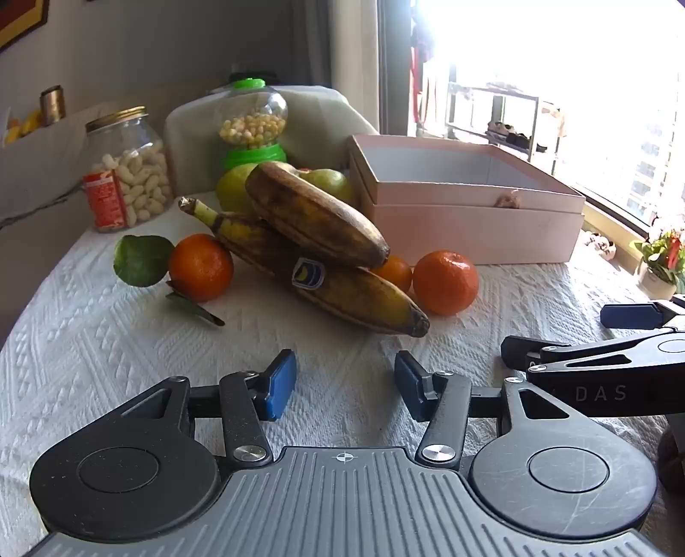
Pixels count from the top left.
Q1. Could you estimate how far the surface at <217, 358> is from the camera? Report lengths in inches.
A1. 6.6 in.

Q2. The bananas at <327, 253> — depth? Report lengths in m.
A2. 0.172 m.

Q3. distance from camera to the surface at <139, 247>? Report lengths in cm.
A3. 19.6 cm.

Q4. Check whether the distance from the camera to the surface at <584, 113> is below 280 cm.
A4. Yes.

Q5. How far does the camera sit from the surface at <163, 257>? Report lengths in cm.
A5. 20.5 cm.

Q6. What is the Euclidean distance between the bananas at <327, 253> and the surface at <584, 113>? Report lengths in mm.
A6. 2300 mm.

